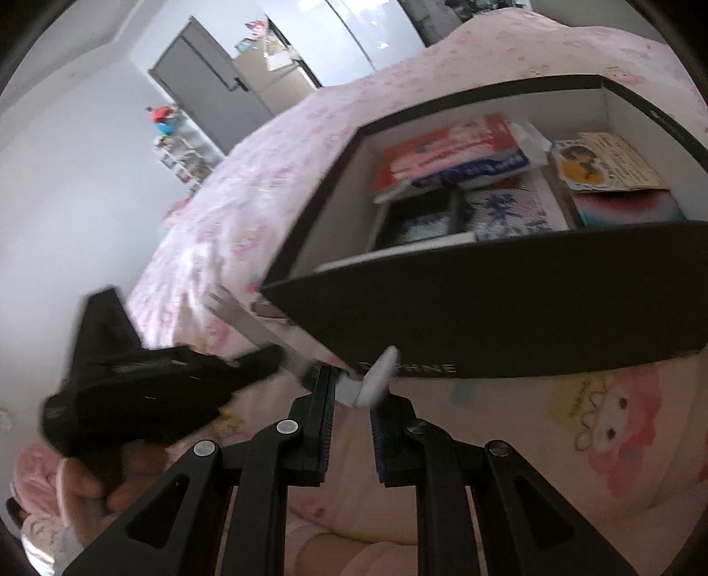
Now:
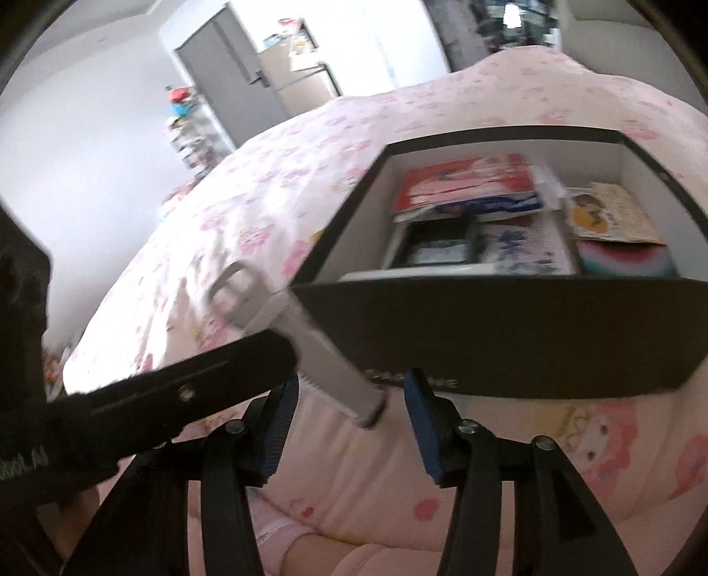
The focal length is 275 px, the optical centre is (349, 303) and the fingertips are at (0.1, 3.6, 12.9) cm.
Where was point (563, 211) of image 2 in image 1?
[551, 166]
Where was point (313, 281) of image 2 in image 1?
[287, 277]
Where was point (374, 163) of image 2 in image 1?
[346, 147]
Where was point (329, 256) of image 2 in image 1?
[303, 249]
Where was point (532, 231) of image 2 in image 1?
[521, 192]
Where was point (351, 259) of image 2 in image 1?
[331, 249]
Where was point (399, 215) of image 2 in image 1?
[378, 195]
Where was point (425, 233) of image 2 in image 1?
[408, 211]
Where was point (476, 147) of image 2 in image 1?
[451, 113]
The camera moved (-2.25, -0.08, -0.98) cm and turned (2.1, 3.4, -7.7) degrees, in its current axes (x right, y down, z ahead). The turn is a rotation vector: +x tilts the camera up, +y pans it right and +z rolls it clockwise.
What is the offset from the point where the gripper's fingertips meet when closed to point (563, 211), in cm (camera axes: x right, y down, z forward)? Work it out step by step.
Match in image 1: (551, 166)
Lens distortion: significant, but it mostly cancels in the depth
With the camera's turn undone = (551, 166) rotated by (-2.1, -3.4, 7.7) degrees = (539, 209)
Parallax in x = 539 - 563 = -24 px
Pixels from centre = 539 - 349 = 190 px
Depth = (focal length × move right - pixels from centre × move ahead) / parallax = (275 × (-2.25) - 190 × (-0.98)) / (-24) = (-618.75 - (-186.2)) / (-24) = -432.55 / (-24) = 18.0 cm
Right of the camera ≈ 19.2 cm
Down from the camera ≈ -8.3 cm
From the fingertips = (right, down, depth) - fingertips = (19.2, -8.3, 18.0) - (0.1, 3.6, 12.9) = (19.1, -11.9, 5.1) cm
Would the fingertips close on that exact spot? no
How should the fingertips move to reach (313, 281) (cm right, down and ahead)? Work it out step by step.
Match in image 1: (287, 277)
Lens distortion: small
With the camera's turn undone = (287, 277) rotated by (-2.1, -3.4, 7.7) degrees = (273, 278)
Parallax in x = 273 - 313 = -40 px
Pixels from centre = 273 - 349 = -76 px
Depth = (focal length × move right - pixels from centre × move ahead) / parallax = (275 × (-2.25) - (-76) × (-0.98)) / (-40) = (-618.75 - 74.48) / (-40) = -693.23 / (-40) = 17.3 cm
Right of the camera = (x - centre x) × depth / focal length = (313 - 349) × 17.3 / 275 = -2.3 cm
Down from the camera = (y - centre y) × depth / focal length = (281 - 303) × 17.3 / 275 = -1.4 cm
From the fingertips = (right, down, depth) - fingertips = (-2.3, -1.4, 17.3) - (0.1, 3.6, 12.9) = (-2.4, -5.0, 4.4) cm
Would the fingertips close on that exact spot? no
